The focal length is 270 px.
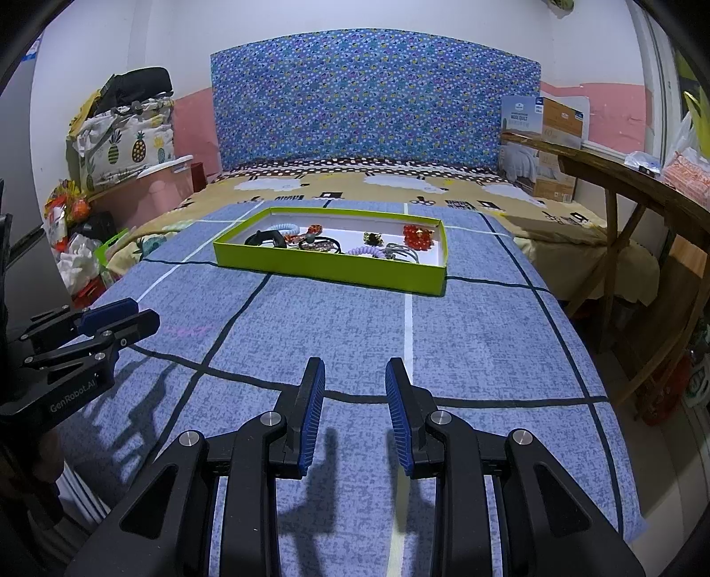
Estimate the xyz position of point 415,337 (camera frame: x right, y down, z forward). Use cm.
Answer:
(5.1, 3.3, 22.2)

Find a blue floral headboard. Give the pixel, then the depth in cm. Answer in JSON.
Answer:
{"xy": [372, 97], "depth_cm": 118.3}

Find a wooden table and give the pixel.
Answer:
(643, 195)

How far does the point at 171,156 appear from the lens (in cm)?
94.3

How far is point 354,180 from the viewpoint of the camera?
41.13 inches

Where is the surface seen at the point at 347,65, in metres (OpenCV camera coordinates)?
(-0.030, -1.249, 1.069)

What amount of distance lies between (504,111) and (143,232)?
1752mm

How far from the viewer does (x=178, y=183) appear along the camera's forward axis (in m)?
1.000

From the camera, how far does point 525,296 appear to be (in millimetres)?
266

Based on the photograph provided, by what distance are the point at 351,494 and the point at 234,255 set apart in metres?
0.284

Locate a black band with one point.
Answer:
(266, 237)

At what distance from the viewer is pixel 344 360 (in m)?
0.203

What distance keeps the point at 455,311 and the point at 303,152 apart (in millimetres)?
1462

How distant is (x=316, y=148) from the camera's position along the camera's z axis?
137.1 centimetres

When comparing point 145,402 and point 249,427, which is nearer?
point 249,427

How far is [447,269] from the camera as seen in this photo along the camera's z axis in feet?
1.021

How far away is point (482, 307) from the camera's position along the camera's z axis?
251 millimetres

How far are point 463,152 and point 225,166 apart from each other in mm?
1430

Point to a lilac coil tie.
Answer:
(365, 251)

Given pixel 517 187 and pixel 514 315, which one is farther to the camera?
pixel 517 187

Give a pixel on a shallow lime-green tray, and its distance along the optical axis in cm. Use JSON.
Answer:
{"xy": [328, 268], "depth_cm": 28.2}

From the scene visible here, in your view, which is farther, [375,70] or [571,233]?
[375,70]
